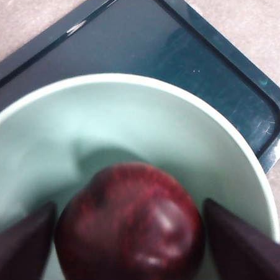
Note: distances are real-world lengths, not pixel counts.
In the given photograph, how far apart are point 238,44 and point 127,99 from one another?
4.90 inches

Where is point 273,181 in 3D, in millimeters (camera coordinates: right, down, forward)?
(86, 27, 187)

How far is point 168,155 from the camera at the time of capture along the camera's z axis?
148 millimetres

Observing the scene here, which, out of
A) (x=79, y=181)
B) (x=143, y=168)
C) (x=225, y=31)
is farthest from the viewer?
(x=225, y=31)

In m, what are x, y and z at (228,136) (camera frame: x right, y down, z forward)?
(0.038, -0.001, 0.123)

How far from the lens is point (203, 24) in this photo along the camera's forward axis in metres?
0.204

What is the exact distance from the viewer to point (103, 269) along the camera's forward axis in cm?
9.0

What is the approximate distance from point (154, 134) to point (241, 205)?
0.174ft

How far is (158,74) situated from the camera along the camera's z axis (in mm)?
190

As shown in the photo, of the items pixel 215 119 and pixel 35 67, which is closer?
pixel 215 119

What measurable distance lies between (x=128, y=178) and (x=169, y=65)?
114 millimetres

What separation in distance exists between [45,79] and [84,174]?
0.215ft

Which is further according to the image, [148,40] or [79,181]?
[148,40]

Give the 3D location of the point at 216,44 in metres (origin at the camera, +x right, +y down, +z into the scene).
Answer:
(0.054, -0.067, 0.201)

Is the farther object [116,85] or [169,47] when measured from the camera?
[169,47]

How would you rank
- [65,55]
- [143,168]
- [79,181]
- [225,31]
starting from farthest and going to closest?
1. [225,31]
2. [65,55]
3. [79,181]
4. [143,168]

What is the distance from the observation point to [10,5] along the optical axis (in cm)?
18.7

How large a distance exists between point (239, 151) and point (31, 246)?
89 mm

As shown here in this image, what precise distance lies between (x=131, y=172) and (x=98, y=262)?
0.108 ft

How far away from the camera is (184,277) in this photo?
0.304 feet

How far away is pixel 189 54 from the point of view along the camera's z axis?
199 millimetres

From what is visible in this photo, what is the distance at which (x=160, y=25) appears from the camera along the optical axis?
0.660 ft

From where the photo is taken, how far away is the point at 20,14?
18.7 centimetres
